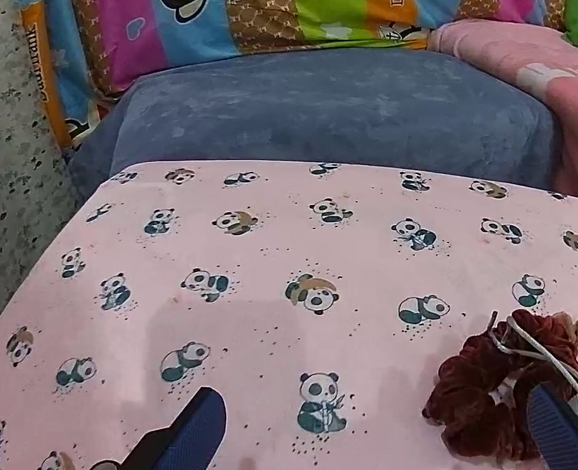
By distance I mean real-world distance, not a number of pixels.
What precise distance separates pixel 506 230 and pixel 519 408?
0.558 ft

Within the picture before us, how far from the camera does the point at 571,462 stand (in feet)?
0.20

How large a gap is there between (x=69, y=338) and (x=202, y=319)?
103 mm

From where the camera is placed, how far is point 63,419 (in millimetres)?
188

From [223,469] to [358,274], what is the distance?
0.487 ft

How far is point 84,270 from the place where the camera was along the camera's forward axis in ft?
0.95

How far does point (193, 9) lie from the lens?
0.63m

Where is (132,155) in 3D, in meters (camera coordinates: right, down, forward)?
(-0.199, -0.100, 0.455)

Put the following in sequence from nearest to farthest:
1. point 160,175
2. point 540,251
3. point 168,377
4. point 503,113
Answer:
point 168,377
point 540,251
point 160,175
point 503,113

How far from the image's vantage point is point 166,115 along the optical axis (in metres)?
0.51

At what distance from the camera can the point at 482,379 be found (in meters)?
0.16

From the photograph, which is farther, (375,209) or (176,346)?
(375,209)

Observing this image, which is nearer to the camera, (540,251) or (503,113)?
(540,251)

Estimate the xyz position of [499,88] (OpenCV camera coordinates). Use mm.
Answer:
(361, -278, 594)

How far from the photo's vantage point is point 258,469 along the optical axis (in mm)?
161

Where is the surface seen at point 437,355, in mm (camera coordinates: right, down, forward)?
(81, 67, 197)

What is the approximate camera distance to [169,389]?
0.20 metres

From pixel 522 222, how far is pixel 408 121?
0.27 metres

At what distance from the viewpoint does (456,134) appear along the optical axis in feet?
1.69

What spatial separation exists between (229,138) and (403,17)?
574mm

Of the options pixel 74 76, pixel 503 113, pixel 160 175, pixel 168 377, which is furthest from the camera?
pixel 74 76

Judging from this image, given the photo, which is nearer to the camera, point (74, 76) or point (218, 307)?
point (218, 307)

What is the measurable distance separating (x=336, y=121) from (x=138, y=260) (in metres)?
0.30
